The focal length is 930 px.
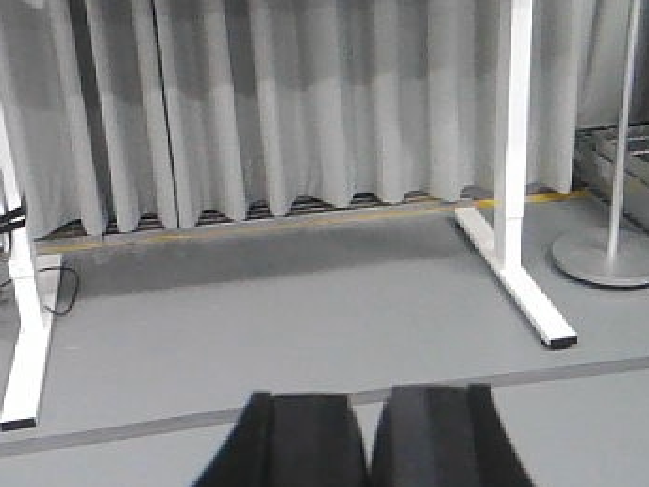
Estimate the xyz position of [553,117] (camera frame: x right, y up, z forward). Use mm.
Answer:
(610, 334, 2444)

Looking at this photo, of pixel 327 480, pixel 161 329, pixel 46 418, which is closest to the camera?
pixel 327 480

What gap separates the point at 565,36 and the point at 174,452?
1.45m

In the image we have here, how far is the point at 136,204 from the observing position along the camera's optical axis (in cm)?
234.7

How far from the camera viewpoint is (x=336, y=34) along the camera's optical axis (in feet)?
7.39

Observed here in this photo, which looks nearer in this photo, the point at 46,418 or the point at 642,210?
the point at 46,418

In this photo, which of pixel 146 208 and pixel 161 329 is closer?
pixel 161 329

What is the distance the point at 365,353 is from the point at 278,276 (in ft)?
1.30

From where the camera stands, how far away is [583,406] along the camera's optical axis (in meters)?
1.66

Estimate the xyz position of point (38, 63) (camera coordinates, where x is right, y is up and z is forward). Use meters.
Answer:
(-0.663, 0.420, 2.193)

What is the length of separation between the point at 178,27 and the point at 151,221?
19.97 inches

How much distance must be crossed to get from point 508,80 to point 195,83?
77.1 cm

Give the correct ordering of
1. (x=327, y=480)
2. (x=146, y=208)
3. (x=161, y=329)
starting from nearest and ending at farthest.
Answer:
(x=327, y=480), (x=161, y=329), (x=146, y=208)

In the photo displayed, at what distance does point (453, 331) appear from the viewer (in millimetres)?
1922

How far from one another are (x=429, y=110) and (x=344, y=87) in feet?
0.77

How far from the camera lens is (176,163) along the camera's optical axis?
2289 millimetres

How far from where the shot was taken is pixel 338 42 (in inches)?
89.25

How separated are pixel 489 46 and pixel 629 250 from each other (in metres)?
0.63

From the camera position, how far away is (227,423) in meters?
1.64

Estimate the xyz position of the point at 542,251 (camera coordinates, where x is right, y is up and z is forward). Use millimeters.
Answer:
(529, -21, 2238)

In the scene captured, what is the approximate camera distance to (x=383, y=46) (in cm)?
228.3

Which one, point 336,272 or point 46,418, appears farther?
point 336,272

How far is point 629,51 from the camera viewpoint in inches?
75.88
